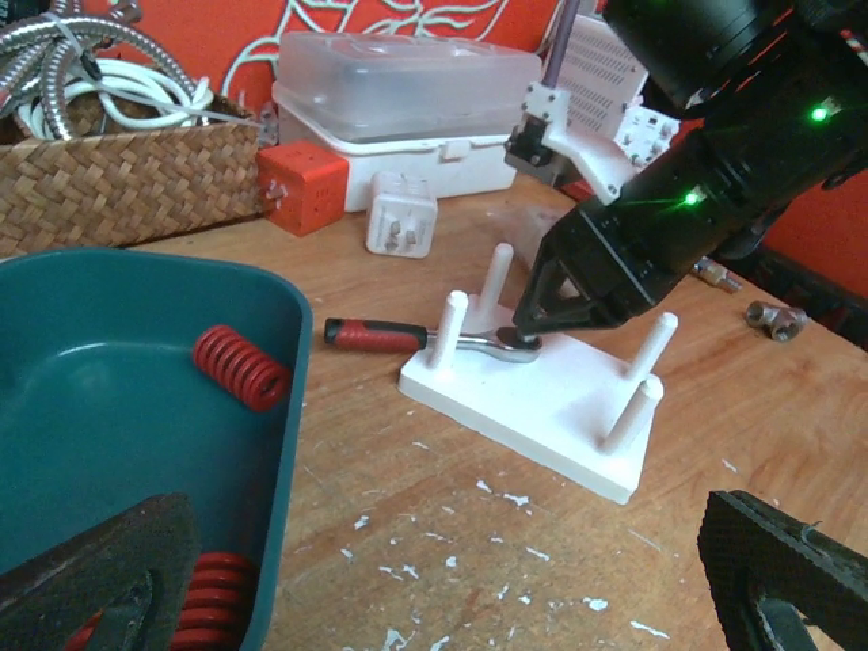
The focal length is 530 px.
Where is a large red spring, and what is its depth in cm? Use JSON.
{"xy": [227, 358], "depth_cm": 29.8}
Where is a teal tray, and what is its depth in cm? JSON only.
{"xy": [113, 421], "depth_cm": 28.0}
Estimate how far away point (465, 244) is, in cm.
52.3
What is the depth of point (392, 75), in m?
0.463
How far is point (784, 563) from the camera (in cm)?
7.1
